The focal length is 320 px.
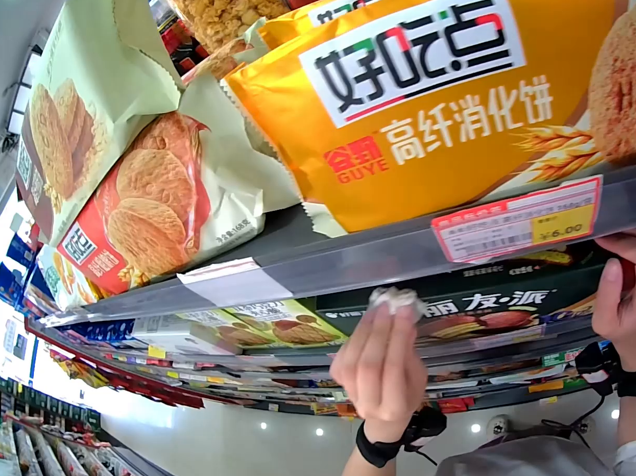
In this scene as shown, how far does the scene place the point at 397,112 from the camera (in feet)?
0.300

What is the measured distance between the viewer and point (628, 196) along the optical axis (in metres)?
0.088

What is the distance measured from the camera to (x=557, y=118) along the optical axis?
0.079m

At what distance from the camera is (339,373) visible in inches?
8.37

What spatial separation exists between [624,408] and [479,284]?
0.254 m

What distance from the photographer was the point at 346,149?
0.343 ft

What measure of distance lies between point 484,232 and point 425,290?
0.099 m

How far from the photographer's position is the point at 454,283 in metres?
0.200

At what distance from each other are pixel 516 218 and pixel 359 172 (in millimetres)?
64

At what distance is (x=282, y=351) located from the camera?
1.240 ft

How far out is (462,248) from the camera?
128 millimetres

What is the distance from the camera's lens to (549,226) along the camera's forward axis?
108 millimetres

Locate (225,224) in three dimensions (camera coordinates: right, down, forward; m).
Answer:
(-0.056, -0.008, 0.187)

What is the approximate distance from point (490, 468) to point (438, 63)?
494mm

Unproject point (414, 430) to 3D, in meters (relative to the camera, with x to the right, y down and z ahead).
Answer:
(0.095, 0.211, 0.291)

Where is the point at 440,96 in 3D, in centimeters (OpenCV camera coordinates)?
(3.5, -4.3, 8.5)
